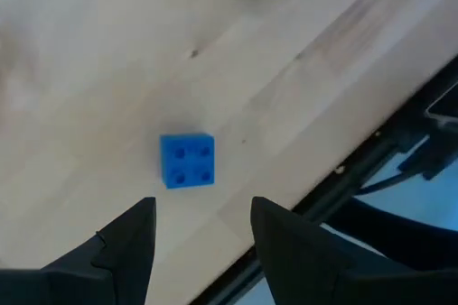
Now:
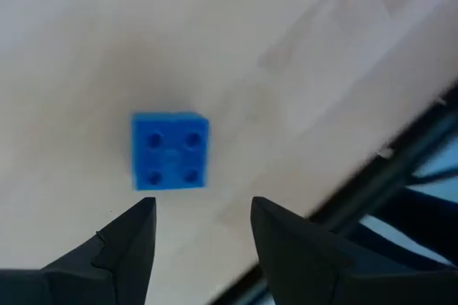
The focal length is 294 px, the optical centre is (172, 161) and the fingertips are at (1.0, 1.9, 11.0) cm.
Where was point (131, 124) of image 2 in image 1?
[160, 141]
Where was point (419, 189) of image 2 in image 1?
[364, 198]
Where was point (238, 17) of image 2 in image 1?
[236, 71]
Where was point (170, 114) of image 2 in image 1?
[187, 134]
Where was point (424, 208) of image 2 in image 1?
[368, 213]
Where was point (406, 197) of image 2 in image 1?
[352, 204]
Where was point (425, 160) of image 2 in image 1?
[368, 176]
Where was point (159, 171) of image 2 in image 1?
[183, 174]
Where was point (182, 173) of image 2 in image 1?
[198, 174]
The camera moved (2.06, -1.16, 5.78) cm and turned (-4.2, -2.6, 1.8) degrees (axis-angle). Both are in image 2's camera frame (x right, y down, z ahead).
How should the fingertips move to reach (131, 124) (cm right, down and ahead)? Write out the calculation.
In image 1: (160, 141)
Lens distortion: small
Without the rotation = (160, 141) rotated by (4.2, 2.6, -1.8) degrees = (172, 119)
Disparity in x = 172 - 131 = 41 px
Pixels from centre = 172 - 172 = 0 px
Depth = (focal length · move right - pixels from centre · move ahead) / disparity = (294 · 2.06 - 0 · 5.78) / 41 = (605.64 - 0) / 41 = 605.64 / 41 = 14.8 cm
Right of the camera = (x - centre x) · depth / focal length = (131 - 172) · 14.8 / 294 = -2.1 cm
Down from the camera = (y - centre y) · depth / focal length = (124 - 161) · 14.8 / 294 = -1.9 cm
Offset = (right, down, depth) - fingertips = (-2.1, -1.9, 14.8) - (1.0, 1.9, 11.0) = (-3.1, -3.8, 3.8) cm
Between the fingers? no
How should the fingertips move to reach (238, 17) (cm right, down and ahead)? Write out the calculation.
In image 1: (236, 71)
Lens distortion: small
Without the rotation = (236, 71) rotated by (4.2, 2.6, -1.8) degrees = (249, 43)
Disparity in y = 43 - 17 = 26 px
Pixels from centre = 43 - 161 = -118 px
Depth = (focal length · move down - pixels from centre · move ahead) / disparity = (294 · (-1.16) - (-118) · 5.78) / 26 = (-341.04 - (-682.04)) / 26 = 341 / 26 = 13.1 cm
Right of the camera = (x - centre x) · depth / focal length = (238 - 172) · 13.1 / 294 = 2.9 cm
Down from the camera = (y - centre y) · depth / focal length = (17 - 161) · 13.1 / 294 = -6.4 cm
Offset = (right, down, depth) - fingertips = (2.9, -6.4, 13.1) - (1.0, 1.9, 11.0) = (1.9, -8.3, 2.1) cm
Between the fingers? no
